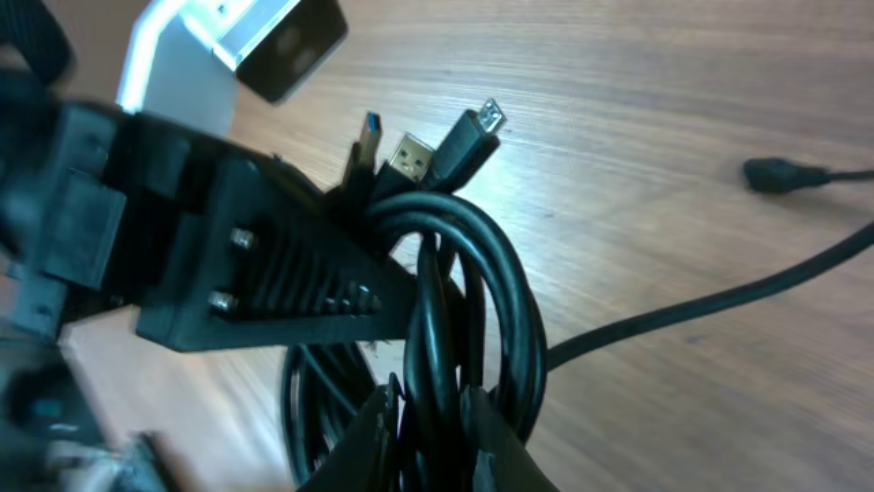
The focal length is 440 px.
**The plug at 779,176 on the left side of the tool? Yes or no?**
No

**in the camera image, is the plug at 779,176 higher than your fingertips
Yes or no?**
Yes.

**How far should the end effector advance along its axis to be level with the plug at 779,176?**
183 mm in the pointing direction.

